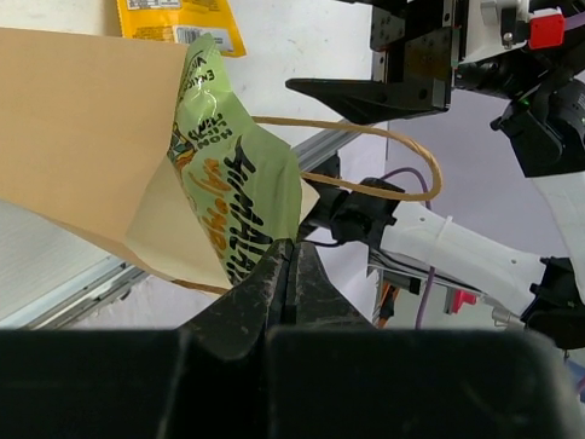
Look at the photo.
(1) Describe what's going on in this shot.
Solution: A wrist camera looks past dark gripper fingers at a green packet against a brown paper bag with a looped handle. A yellow packet lies on the pale surface nearby. Another robot arm, with white links and black joints, is on the right side of the view.
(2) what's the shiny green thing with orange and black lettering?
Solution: a green snack packet
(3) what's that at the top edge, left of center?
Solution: It's a yellow packet with a barcode on it, partly cut off by the frame.
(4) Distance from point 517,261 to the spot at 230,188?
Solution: roughly 19.2 inches
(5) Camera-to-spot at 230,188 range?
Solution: roughly 6.8 inches
